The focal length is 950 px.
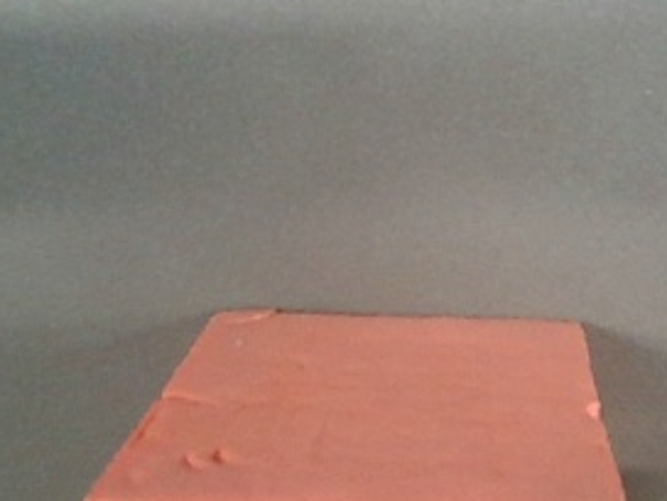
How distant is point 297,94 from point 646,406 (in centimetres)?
7.9

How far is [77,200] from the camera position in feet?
0.535

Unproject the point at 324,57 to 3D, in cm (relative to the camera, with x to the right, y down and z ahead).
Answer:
(-0.1, -3.0, 14.9)

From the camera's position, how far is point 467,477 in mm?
114

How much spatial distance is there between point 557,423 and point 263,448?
0.039 meters

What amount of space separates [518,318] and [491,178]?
0.97 inches

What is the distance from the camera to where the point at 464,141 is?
0.149m

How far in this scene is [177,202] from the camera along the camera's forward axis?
160 mm

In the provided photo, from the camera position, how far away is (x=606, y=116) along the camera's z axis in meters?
0.145

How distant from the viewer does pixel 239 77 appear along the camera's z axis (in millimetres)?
152

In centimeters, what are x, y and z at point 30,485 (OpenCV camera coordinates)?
(-5.5, 4.3, 18.3)

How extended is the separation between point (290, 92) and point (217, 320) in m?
0.040

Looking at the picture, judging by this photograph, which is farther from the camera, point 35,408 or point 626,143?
point 35,408

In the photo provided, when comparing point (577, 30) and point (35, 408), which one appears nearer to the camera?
point (577, 30)

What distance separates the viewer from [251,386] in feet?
0.448

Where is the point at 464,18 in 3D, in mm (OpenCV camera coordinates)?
(20, -36, 143)

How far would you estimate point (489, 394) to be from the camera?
0.438 ft

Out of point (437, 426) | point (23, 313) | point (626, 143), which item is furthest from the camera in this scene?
point (23, 313)

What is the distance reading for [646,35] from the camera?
0.140 metres

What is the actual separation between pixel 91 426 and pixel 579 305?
8.9 centimetres

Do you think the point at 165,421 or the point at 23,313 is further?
the point at 23,313

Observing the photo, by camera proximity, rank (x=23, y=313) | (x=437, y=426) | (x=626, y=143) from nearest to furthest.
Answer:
1. (x=437, y=426)
2. (x=626, y=143)
3. (x=23, y=313)
